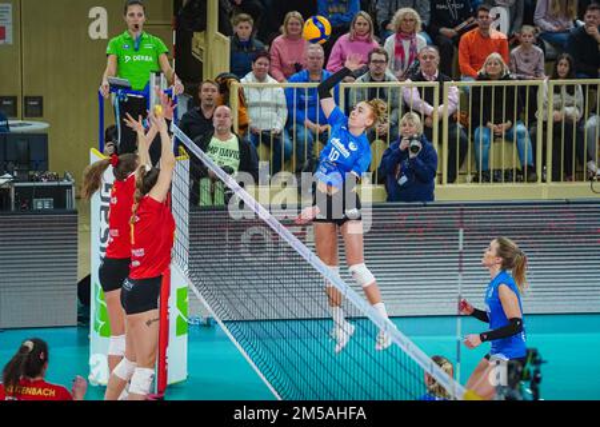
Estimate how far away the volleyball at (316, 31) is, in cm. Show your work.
Opposite edges: (302, 29), (331, 29)
True size ≈ 29.7 cm
Size in pixels = 331 − 302 = 29 px
Focal length ≈ 1530 px
Depth = focal length × true size / size in pixels = 1530 × 29.7 / 29 = 1566.9 cm
